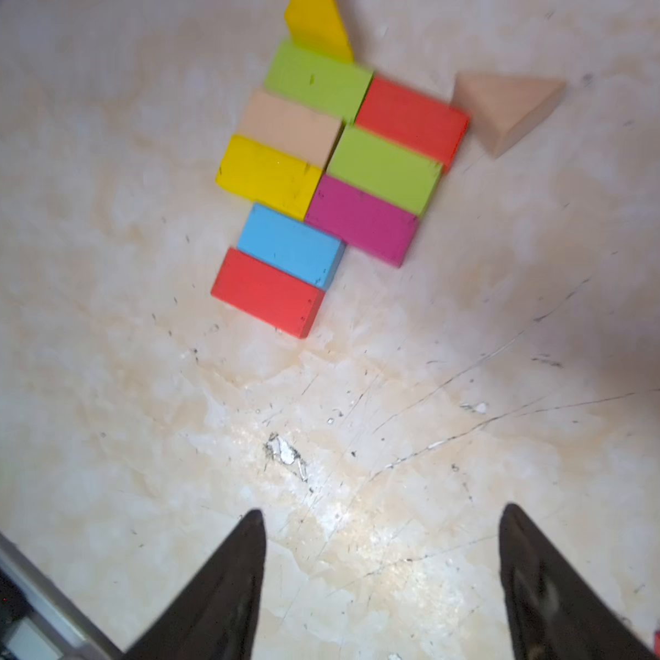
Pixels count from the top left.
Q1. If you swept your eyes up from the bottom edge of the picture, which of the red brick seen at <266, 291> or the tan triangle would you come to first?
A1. The red brick

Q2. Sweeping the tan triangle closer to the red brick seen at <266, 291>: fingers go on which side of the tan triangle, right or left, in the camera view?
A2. Right

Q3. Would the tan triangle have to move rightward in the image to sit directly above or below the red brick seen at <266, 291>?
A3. No

